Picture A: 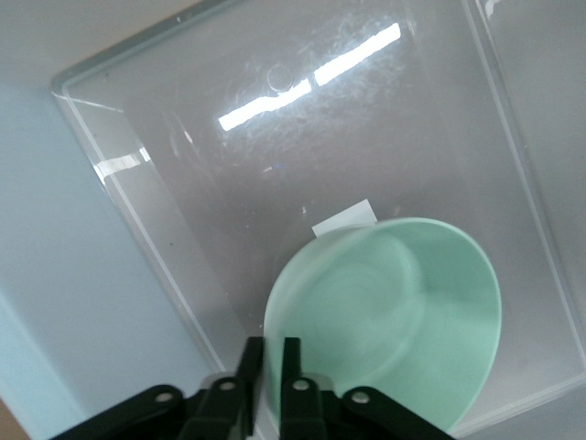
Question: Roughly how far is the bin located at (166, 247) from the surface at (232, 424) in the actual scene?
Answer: 125 millimeters.

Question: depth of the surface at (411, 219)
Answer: 172 millimeters.

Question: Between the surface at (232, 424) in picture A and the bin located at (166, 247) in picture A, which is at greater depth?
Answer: The bin located at (166, 247) in picture A.

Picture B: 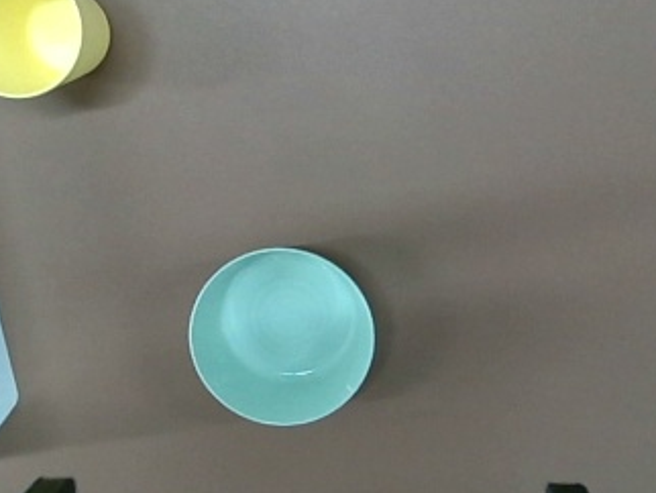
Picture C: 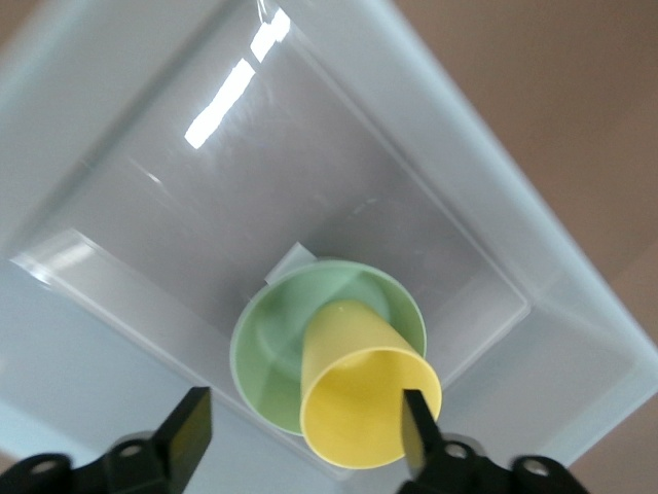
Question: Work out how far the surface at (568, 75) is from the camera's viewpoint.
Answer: 261 millimeters.

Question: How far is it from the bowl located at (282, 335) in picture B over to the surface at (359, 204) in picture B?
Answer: 107 millimeters.

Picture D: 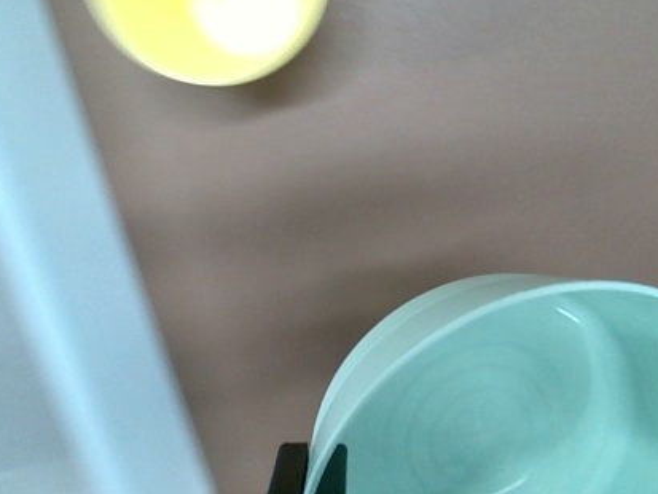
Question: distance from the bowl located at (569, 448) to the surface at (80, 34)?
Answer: 262 millimeters.

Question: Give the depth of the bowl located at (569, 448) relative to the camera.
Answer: 209 millimeters.

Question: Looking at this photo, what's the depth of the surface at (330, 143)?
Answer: 288 millimeters.

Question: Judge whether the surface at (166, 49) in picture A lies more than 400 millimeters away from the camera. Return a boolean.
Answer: False

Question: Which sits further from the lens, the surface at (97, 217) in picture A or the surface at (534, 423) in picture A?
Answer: The surface at (534, 423) in picture A.

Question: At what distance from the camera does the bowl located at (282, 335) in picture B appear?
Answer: 560 millimeters.

